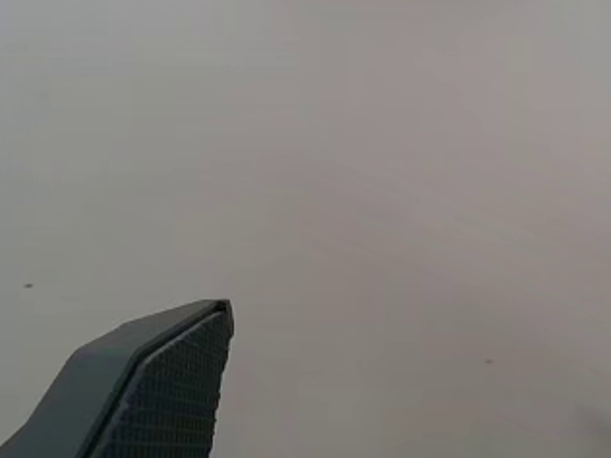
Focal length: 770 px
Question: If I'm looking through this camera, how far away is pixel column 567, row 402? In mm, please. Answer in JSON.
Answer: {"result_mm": 129}

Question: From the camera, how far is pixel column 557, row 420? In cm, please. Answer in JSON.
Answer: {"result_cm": 12.7}

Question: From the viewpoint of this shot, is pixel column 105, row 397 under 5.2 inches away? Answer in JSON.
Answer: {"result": true}

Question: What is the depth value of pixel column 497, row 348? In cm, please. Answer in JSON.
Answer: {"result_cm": 13.9}

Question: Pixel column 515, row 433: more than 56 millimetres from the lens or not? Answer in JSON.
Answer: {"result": true}

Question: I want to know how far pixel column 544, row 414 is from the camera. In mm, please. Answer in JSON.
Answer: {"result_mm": 128}

